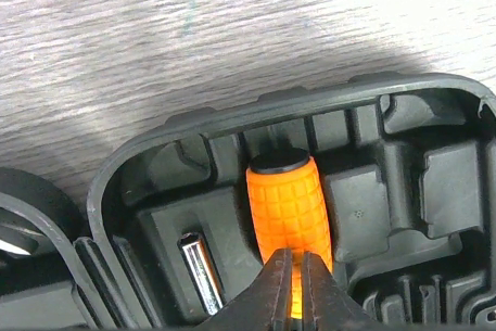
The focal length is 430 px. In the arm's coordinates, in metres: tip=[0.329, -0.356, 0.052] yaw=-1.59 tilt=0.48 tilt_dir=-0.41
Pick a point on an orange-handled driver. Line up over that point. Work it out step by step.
Orange-handled driver: pixel (285, 196)
Spot straight below the gripper: (278, 215)
Offset right in the image ≈ -0.002 m
Offset up in the image ≈ 0.022 m
Image right, in the arm's axes = (cos(yaw), sin(yaw)) = (cos(-1.59), sin(-1.59)) = (-0.019, -1.000)
Image up, in the arm's axes = (-sin(yaw), cos(yaw)) = (1.000, -0.019)
Move = offset right · image right + offset up · image up = -0.002 · (-0.019, -1.000) + 0.022 · (1.000, -0.019) = (0.022, 0.002) m
Target = tip + move = (0.329, -0.356) + (0.022, 0.002) = (0.351, -0.354) m
Distance to move = √(0.022² + 0.002²) = 0.022 m
Already lined up (within 0.02 m)? 0.022 ≥ 0.02, so no
